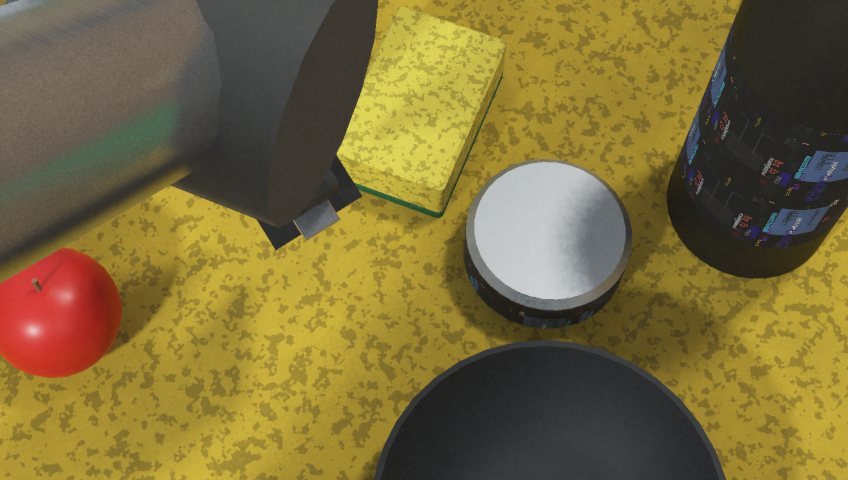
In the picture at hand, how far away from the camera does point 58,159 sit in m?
0.279

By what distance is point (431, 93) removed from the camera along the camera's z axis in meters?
0.699

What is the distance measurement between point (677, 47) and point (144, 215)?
1.034 ft

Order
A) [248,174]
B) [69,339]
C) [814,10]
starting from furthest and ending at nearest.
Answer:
1. [69,339]
2. [814,10]
3. [248,174]

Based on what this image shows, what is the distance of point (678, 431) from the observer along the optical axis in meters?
0.620

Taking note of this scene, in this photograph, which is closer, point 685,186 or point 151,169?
point 151,169

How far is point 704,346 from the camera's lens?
0.680m

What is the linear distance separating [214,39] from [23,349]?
33.5cm

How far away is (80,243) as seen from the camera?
698mm

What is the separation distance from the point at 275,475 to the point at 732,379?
236 millimetres

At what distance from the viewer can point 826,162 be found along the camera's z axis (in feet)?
1.897

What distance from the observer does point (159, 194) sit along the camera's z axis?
2.333ft

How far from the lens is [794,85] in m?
0.539

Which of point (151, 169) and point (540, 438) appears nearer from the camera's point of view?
point (151, 169)

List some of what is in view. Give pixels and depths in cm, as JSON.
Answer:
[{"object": "can", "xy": [546, 243], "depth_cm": 66.5}]

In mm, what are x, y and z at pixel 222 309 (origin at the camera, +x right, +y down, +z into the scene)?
(-105, 36, 684)

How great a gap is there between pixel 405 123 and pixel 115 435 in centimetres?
21.7

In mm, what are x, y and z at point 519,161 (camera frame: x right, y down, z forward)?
(52, -43, 724)
